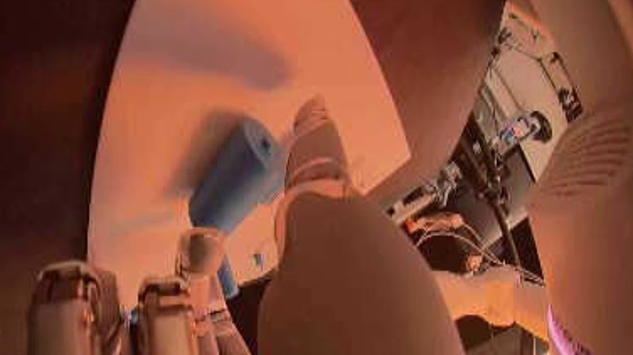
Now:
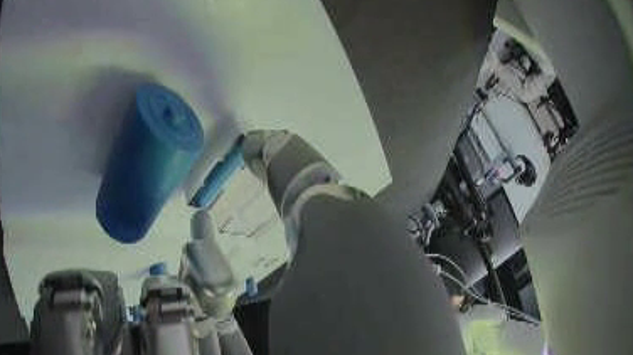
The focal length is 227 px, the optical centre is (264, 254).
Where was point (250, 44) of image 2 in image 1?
[315, 82]
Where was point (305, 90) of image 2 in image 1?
[349, 105]
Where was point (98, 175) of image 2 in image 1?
[190, 190]
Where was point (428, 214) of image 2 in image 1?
[445, 176]
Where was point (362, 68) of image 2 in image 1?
[392, 81]
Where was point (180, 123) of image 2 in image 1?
[274, 152]
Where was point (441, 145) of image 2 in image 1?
[454, 122]
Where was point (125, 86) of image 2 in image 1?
[222, 121]
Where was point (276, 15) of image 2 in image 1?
[336, 60]
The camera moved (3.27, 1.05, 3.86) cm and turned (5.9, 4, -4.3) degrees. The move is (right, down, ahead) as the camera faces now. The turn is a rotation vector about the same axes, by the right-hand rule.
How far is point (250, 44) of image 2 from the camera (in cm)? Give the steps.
Match in image 1: (315, 82)
Lens distortion: too large to triangulate
Depth ≈ 8.5 cm
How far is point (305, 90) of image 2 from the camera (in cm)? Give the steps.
Match in image 1: (349, 105)
Lens distortion: too large to triangulate
Depth ≈ 11.8 cm
